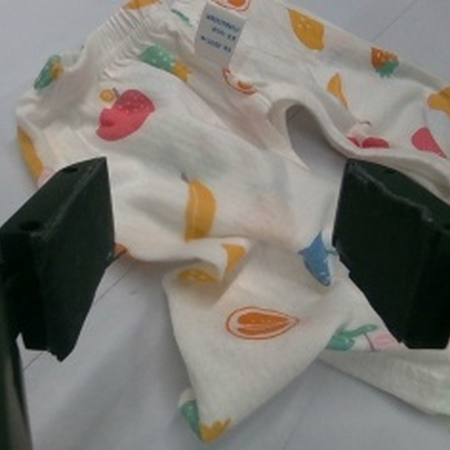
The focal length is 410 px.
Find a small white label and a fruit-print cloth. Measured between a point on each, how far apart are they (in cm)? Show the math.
Small white label: at (220, 25), depth ~ 19.9 cm
Fruit-print cloth: at (224, 206), depth ~ 18.2 cm
Difference in the image plane ~ 8.9 cm
Depth difference = 19.9 - 18.2 = 1.7 cm
Distance = sqrt(difference in the image plane**2 + depth difference**2) = sqrt(8.9**2 + 1.7**2) = 9.1 cm
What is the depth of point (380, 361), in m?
0.18
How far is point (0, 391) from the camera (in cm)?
5.1
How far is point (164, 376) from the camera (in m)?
0.15
